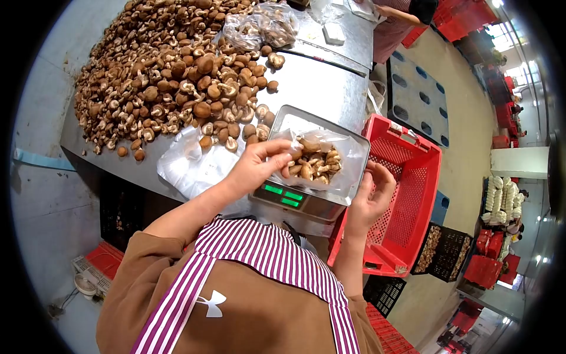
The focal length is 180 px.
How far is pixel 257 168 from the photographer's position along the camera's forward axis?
11.41 inches

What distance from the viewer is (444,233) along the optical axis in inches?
54.53

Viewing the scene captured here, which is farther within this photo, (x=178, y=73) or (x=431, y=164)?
(x=431, y=164)

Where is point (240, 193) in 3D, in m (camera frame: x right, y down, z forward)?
(-0.078, 0.029, 0.293)

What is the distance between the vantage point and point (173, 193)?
561 mm

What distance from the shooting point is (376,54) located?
1.136 meters

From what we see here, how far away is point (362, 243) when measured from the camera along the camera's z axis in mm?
317

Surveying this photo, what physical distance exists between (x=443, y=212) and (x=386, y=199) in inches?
100.61

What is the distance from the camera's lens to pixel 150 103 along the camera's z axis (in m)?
0.508

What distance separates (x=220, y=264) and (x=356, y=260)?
267 millimetres

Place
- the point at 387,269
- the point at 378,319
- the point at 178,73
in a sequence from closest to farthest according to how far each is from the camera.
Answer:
the point at 178,73, the point at 387,269, the point at 378,319

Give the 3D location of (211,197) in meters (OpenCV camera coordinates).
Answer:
(-0.130, 0.036, 0.293)

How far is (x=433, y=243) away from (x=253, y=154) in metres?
2.118

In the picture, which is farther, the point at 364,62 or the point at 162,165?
the point at 364,62

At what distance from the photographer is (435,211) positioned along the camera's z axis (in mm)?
1746

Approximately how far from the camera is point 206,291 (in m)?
0.171

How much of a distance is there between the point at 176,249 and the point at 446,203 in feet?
9.491

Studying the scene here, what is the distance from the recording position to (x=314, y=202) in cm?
60.5

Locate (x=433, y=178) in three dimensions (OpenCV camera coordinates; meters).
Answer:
(0.686, 0.009, 0.641)

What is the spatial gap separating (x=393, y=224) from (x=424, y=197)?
0.266m

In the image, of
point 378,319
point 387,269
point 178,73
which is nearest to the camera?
point 178,73

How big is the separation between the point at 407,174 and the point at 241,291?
100.8cm
